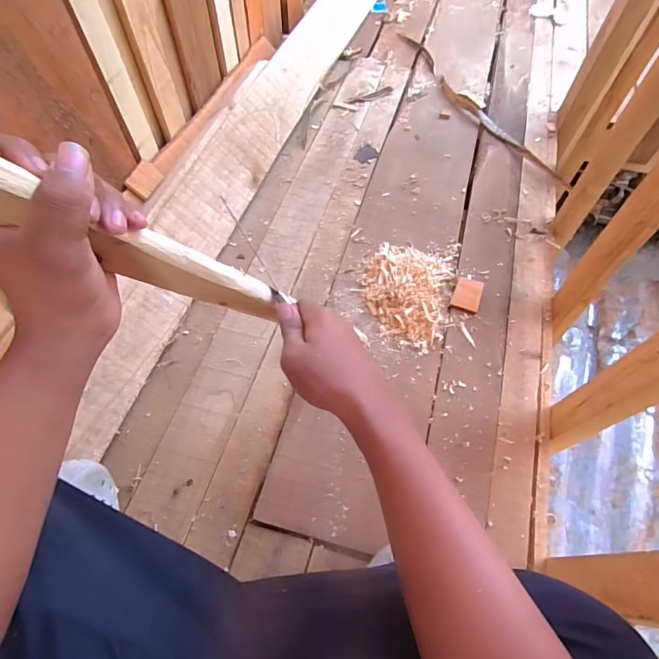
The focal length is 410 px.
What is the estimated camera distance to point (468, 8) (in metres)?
1.236

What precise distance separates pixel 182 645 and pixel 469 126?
103.0 centimetres

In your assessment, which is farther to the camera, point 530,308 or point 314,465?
point 530,308

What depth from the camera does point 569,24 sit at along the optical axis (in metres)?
1.229

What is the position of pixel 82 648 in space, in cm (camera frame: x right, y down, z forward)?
(-18.0, 23.4, 30.2)

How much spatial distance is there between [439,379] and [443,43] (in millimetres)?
996

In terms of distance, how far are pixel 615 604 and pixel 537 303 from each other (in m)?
0.440

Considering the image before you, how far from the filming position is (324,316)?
0.373 m

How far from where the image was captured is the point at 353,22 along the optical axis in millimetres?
1139

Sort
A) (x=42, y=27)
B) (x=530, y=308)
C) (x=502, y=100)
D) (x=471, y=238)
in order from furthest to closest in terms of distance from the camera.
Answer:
(x=502, y=100) → (x=471, y=238) → (x=530, y=308) → (x=42, y=27)

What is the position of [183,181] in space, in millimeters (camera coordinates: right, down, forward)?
(-246, -249, 698)

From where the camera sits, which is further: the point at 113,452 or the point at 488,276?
the point at 488,276

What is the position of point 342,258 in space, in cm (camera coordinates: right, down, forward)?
(2.4, -12.5, 73.3)

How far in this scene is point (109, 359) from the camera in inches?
21.56

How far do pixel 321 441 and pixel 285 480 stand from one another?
6.9 centimetres

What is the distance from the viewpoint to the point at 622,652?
1.051 feet

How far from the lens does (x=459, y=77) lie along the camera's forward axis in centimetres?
105.0

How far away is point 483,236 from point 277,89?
20.98 inches

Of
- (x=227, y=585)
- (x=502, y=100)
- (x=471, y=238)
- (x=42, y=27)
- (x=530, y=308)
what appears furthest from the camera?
(x=502, y=100)

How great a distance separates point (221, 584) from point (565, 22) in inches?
64.39

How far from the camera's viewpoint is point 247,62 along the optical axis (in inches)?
36.91

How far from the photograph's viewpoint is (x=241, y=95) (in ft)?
2.698
